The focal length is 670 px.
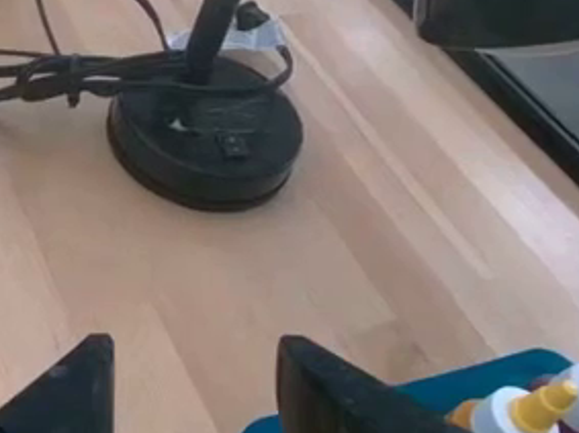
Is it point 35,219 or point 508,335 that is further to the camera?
point 508,335

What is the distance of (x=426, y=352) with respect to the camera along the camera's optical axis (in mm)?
401

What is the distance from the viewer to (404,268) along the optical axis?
441mm

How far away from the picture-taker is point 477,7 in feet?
0.939

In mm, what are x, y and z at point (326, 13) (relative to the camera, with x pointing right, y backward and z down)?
(29, -626, -181)

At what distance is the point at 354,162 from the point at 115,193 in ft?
0.600

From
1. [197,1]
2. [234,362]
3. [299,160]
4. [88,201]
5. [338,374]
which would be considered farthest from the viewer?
[197,1]

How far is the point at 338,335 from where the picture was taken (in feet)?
1.260

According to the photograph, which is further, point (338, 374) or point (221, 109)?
point (221, 109)

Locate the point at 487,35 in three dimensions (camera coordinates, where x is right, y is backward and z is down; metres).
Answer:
(0.074, -0.285, -0.070)

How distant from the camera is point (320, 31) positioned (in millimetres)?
600

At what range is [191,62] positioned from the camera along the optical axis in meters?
0.427

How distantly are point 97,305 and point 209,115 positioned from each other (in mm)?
146

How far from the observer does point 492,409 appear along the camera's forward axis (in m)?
0.267

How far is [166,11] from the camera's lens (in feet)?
1.770

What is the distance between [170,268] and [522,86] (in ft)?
1.264

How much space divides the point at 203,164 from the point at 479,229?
0.208 metres

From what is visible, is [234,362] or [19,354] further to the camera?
[234,362]

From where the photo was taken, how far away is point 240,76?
0.454 metres

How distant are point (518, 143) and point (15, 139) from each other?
0.400 meters

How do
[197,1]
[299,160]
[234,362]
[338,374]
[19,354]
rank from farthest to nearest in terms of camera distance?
[197,1] → [299,160] → [234,362] → [19,354] → [338,374]

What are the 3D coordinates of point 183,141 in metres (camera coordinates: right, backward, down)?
(-0.064, -0.399, -0.045)

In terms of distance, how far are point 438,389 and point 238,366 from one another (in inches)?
3.83
